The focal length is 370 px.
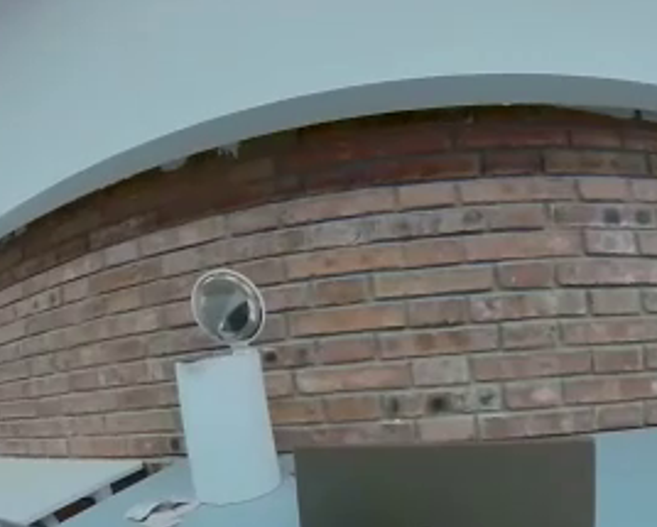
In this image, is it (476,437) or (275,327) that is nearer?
(476,437)

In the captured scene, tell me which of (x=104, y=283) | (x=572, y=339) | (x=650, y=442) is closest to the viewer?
(x=650, y=442)

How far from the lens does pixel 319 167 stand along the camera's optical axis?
776 mm

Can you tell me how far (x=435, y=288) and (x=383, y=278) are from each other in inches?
3.85

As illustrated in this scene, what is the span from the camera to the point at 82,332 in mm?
874

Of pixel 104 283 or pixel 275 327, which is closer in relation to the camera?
pixel 275 327

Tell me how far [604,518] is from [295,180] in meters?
0.761

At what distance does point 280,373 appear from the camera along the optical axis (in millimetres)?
717

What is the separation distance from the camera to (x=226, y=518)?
15.85 inches

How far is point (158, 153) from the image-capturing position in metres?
0.788

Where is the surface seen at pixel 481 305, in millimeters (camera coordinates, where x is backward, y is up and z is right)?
(-648, -66, 279)

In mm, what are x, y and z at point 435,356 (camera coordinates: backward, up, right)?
(-650, -165, 195)

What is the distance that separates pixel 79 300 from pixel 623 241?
48.18 inches

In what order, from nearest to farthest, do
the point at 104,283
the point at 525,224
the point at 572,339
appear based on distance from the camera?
the point at 572,339 → the point at 525,224 → the point at 104,283

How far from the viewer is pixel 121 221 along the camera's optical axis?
0.889 m

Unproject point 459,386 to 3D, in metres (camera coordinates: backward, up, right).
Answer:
(-0.627, -0.218, 0.241)

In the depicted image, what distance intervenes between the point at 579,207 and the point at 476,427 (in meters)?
0.474

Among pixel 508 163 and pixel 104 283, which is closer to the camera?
pixel 508 163

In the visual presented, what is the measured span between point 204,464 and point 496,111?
81.1cm

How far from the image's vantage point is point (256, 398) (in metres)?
0.516

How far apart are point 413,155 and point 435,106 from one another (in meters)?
0.100

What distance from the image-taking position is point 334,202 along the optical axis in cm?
75.4

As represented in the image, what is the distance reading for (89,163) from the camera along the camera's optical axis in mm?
786
